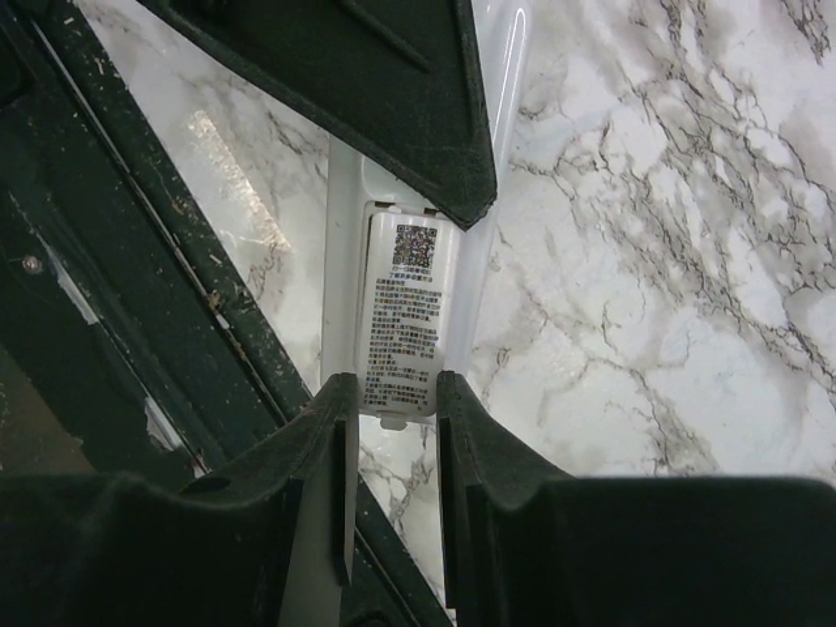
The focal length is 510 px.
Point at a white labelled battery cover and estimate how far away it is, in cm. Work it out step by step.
Pixel: (413, 248)
Edge pixels: (392, 415), (417, 215)
Apparent size = √((417 - 392)² + (415 - 215)²) = 202 px
Physical size ≈ 5.6 cm
Distance = focal length · physical size / apparent size = 510 · 5.6 / 202 = 14.1 cm
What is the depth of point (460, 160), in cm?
12.0
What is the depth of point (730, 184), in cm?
32.0
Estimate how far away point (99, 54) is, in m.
0.301
